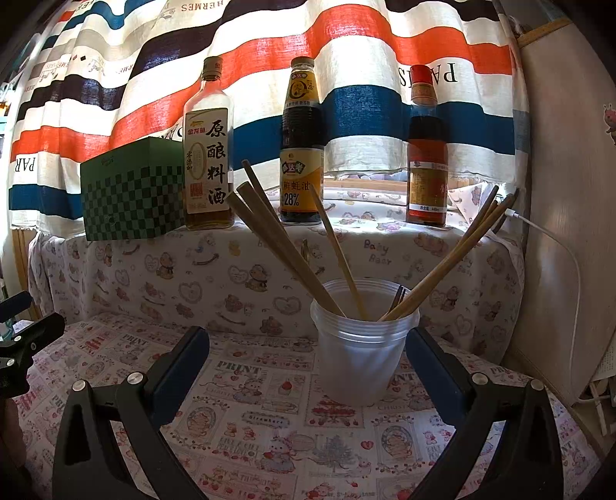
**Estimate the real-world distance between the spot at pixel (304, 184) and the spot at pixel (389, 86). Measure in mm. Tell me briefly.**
It comes to 169 millimetres.

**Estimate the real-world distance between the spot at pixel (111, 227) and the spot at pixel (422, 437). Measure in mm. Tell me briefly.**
It comes to 449 millimetres.

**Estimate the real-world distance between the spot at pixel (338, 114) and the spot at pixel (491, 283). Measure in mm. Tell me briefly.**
It comes to 310 millimetres.

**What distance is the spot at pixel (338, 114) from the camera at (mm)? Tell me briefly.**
235 millimetres, roughly.

